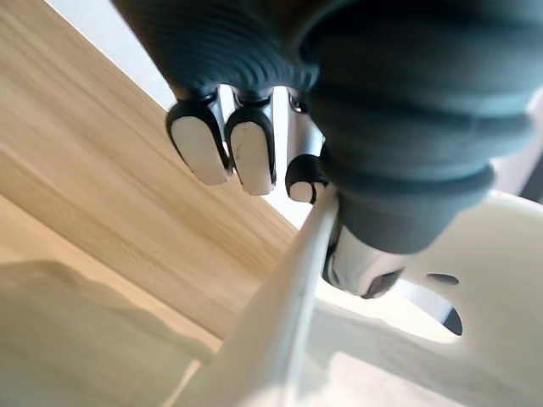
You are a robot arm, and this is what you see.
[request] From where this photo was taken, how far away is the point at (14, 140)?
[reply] It's roughly 7.9 centimeters from the lens.
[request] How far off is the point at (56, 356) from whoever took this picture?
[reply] About 5.7 centimeters from the camera.
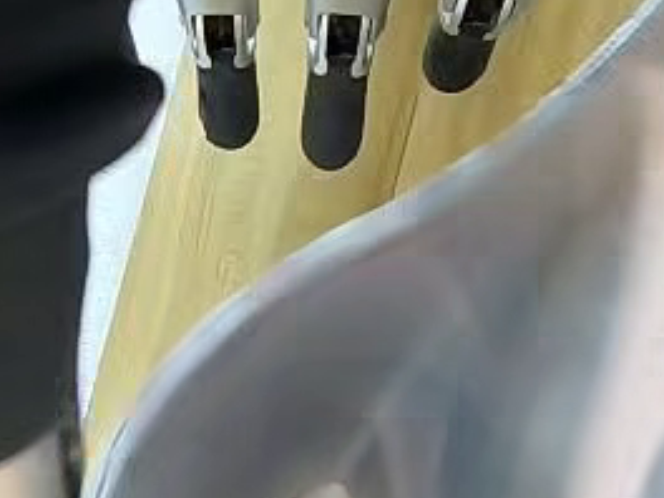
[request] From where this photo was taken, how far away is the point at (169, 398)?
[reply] It's roughly 12.3 centimeters from the lens.
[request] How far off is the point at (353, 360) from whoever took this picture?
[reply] About 14.9 centimeters from the camera.
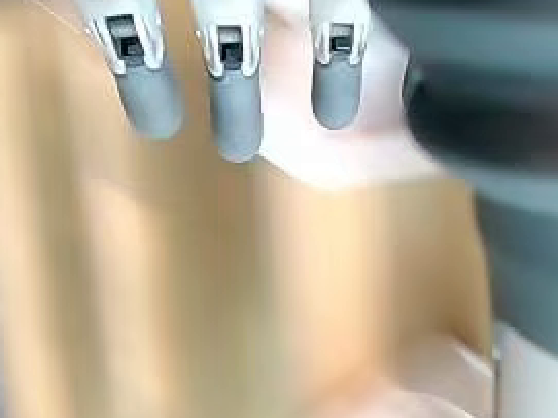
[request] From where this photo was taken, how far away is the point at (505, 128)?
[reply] It's roughly 8.2 centimeters from the lens.
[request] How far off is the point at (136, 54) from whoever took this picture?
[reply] About 14.0 centimeters from the camera.
